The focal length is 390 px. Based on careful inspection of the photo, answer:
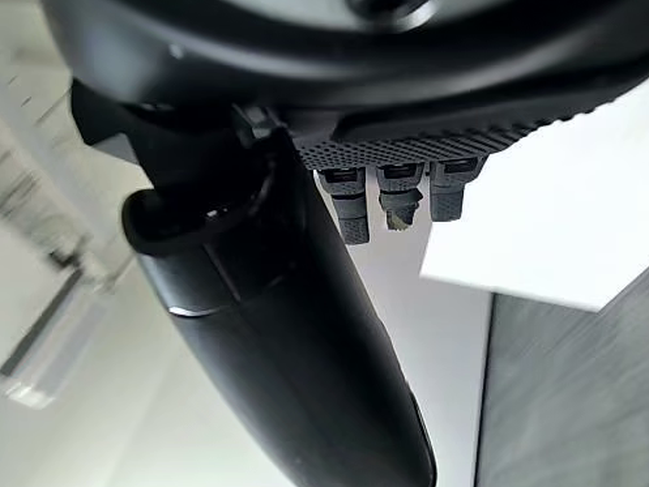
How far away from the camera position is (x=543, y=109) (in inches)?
2.40

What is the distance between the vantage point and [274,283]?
6.4 centimetres

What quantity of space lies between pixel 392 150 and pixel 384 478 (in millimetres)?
75

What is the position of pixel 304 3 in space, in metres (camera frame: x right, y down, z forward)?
(-0.002, -0.029, 0.050)

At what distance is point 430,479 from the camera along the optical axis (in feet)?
0.33

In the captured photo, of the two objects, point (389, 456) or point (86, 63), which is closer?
point (86, 63)

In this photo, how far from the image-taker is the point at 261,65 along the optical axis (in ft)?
0.17

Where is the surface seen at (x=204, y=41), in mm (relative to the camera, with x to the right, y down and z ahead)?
(-14, -23, 48)

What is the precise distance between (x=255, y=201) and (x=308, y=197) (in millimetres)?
12

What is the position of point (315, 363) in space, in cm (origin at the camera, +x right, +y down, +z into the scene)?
(-0.2, 2.3, 7.3)

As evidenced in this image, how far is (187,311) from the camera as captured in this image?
0.214ft

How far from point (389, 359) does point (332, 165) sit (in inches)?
1.84

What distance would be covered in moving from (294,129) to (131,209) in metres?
0.03

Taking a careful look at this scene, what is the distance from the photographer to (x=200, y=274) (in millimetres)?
62

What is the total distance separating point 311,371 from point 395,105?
4.9 centimetres

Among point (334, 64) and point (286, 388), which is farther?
point (286, 388)

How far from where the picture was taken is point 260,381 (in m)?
0.07

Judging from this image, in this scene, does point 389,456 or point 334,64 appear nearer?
point 334,64

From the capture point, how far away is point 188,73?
0.165 feet

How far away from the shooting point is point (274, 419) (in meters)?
0.08

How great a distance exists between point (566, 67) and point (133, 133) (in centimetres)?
6.0
